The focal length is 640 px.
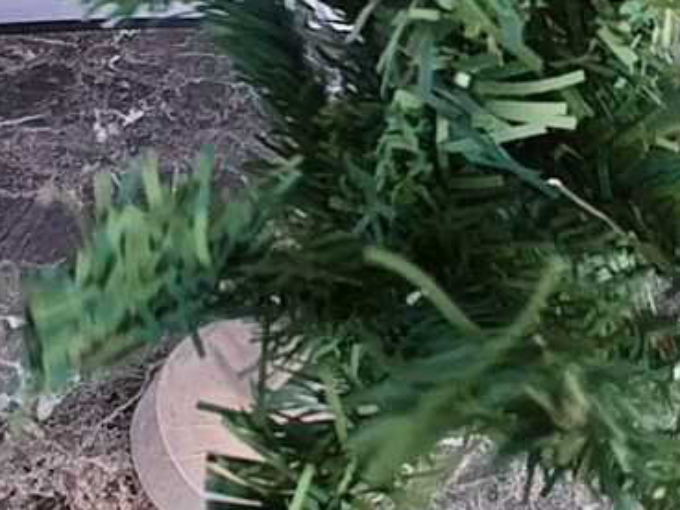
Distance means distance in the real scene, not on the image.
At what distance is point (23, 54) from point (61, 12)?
2.70 inches

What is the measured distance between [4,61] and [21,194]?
109 mm

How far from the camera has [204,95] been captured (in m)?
0.431

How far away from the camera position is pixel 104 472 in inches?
10.24

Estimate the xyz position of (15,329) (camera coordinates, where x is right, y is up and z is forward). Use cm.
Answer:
(-15.3, -3.8, 27.3)

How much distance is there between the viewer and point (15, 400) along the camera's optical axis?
0.256 m

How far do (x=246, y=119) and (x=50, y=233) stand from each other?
0.588ft

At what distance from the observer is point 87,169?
346 millimetres

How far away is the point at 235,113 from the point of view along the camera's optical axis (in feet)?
1.439

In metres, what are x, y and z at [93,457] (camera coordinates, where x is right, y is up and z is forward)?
(-0.109, -0.093, 0.261)

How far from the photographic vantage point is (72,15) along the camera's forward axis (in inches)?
16.64

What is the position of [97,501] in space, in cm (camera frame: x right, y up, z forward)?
(-10.4, -11.0, 25.0)

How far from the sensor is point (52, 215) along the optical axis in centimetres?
31.7

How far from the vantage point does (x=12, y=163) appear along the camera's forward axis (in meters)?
0.320

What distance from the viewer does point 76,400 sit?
272mm

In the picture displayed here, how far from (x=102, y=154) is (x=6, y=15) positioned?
14.9 centimetres

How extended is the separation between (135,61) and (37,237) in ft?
0.555
